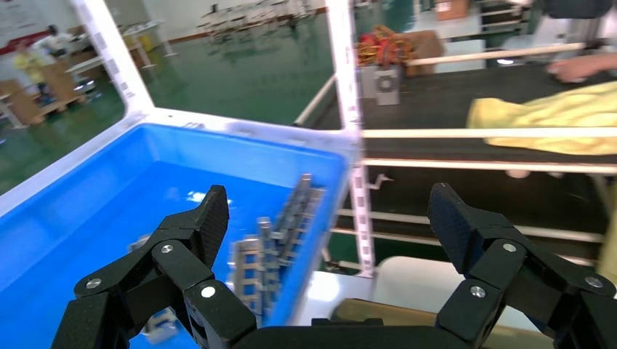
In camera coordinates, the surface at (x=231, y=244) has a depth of forty-one centimetres.
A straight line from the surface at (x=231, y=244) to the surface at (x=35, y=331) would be twenty-two centimetres long.
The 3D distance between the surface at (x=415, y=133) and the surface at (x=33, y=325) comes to ninety-six centimetres.
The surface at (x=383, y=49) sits one hundred thirty-one centimetres from the camera.
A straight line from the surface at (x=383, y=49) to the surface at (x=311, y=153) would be one hundred five centimetres long.
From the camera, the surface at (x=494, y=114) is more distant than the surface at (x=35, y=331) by sixty-nine centimetres.
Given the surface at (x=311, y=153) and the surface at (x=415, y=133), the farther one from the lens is the surface at (x=415, y=133).
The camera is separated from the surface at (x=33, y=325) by thirty-four centimetres.
